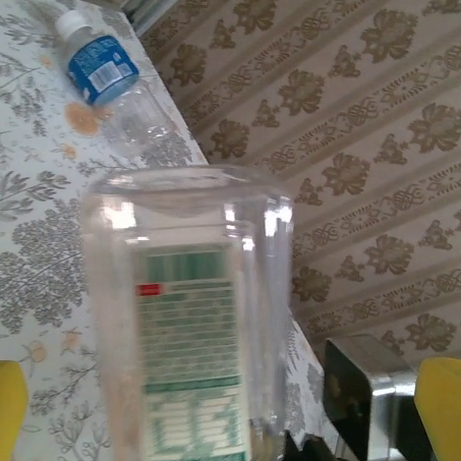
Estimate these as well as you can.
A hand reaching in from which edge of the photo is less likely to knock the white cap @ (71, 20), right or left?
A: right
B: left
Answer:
A
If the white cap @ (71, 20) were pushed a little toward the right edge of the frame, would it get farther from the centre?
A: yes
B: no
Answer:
B
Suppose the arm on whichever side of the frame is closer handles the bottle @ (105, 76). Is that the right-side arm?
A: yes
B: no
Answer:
B
